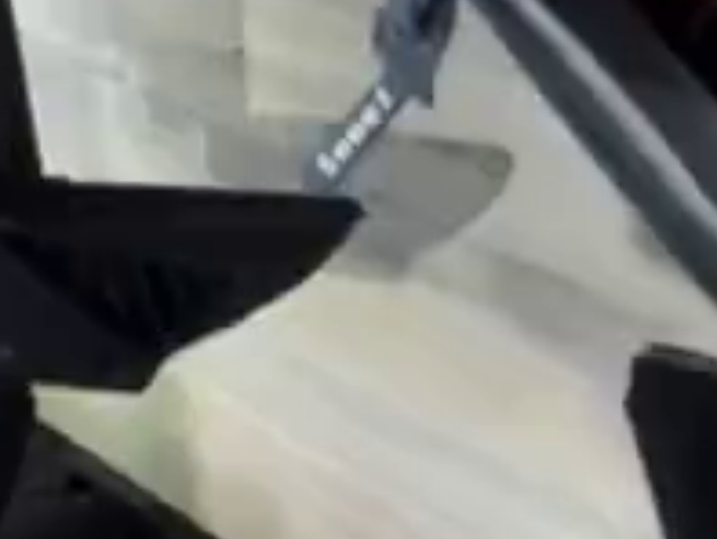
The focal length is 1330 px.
Relative to the camera, pixel [100, 52] sits at a depth of 43.1 centimeters.
Out of pixel [420, 242] and pixel [23, 209], the one further from the camera is pixel [420, 242].
The vector from pixel [23, 209] to pixel [136, 132] has a length of 11.9 centimeters.
Depth-wise, of pixel [151, 508] and pixel [161, 340], the nearer is pixel [161, 340].
From where the picture was taken, pixel [209, 125] is about 40.9 centimeters away.
From the viewpoint of this photo, pixel [136, 132] is 43.0 centimeters away.
